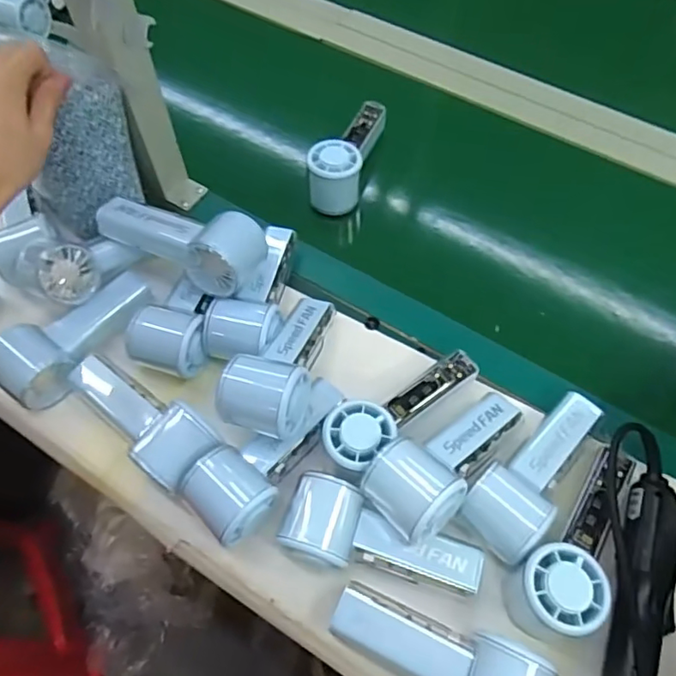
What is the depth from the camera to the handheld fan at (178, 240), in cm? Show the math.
Edge pixels: (111, 199), (250, 278)
Physical span across the line of sight: about 15.0 cm
Span in pixels = sqrt((250 - 111)^2 + (278 - 199)^2) = 160 px
Focal length: about 560 px
Depth = focal length * physical span / span in pixels = 560 * 15.0 / 160 = 52.5 cm
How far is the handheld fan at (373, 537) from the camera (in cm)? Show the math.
Edge pixels: (289, 504), (480, 581)
Physical span across the line of sight: about 16.0 cm
Span in pixels = sqrt((480 - 289)^2 + (581 - 504)^2) = 206 px
Depth = focal length * physical span / span in pixels = 560 * 16.0 / 206 = 43.5 cm
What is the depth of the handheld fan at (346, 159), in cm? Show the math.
Edge pixels: (364, 101), (324, 215)
Physical span across the line of sight: about 13.6 cm
Span in pixels = sqrt((364 - 324)^2 + (215 - 101)^2) = 121 px
Depth = focal length * physical span / span in pixels = 560 * 13.6 / 121 = 62.9 cm
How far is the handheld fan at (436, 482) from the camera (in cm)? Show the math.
Edge pixels: (384, 516), (504, 398)
Physical span across the line of sight: about 13.4 cm
Span in pixels = sqrt((504 - 384)^2 + (516 - 398)^2) = 168 px
Depth = focal length * physical span / span in pixels = 560 * 13.4 / 168 = 44.7 cm
